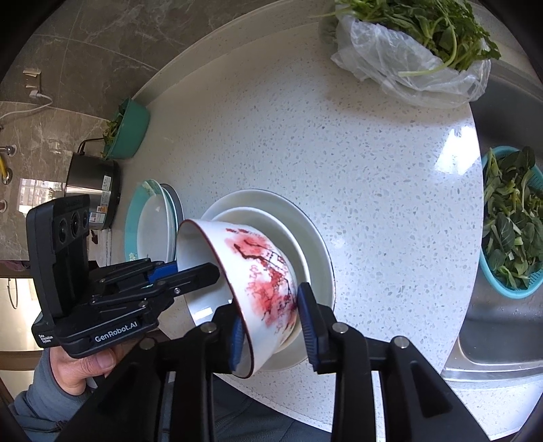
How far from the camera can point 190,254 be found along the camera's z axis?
180mm

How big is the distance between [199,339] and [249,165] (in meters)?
0.208

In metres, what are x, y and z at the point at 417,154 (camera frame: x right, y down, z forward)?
(0.131, -0.072, 0.141)

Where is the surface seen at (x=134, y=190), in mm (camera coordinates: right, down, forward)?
(-348, -113, 439)

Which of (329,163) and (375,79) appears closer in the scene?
(375,79)

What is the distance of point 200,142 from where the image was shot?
0.967 ft

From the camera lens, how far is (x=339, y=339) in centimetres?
7.3

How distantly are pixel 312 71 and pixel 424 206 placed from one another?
0.668ft

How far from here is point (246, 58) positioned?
0.839 feet

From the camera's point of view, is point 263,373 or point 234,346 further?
point 263,373

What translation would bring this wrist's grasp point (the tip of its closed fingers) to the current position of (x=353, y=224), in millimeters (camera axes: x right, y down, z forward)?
(72, -46, 45)

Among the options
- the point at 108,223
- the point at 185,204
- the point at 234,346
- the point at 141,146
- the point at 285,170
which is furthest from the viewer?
the point at 108,223

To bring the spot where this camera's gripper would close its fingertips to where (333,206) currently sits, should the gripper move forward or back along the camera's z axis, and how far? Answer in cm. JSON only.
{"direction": "forward", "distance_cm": 5.5}

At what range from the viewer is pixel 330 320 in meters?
0.089

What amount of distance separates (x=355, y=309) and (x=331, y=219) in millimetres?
85

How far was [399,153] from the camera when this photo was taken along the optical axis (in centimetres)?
15.1

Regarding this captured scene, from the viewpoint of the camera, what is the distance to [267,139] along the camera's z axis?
0.744 feet

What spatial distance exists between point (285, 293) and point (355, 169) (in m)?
0.130

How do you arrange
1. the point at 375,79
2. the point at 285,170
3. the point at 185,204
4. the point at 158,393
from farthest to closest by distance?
the point at 185,204 → the point at 285,170 → the point at 375,79 → the point at 158,393

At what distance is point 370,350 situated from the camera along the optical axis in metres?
0.069

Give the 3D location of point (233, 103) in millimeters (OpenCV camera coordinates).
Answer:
(-56, -197, 262)

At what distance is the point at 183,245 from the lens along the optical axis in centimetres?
17.5

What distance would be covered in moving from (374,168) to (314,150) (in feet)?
0.209

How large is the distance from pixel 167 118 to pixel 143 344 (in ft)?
1.547

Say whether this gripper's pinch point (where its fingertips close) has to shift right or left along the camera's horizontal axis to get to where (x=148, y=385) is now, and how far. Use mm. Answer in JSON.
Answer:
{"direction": "left", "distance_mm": 41}

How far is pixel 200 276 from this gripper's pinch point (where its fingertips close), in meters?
0.075

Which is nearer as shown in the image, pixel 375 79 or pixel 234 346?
pixel 234 346
